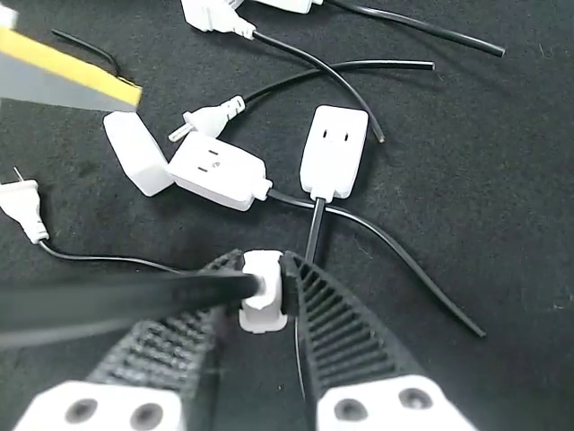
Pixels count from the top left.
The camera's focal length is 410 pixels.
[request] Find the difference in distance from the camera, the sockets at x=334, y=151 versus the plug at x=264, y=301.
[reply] 9.5 cm
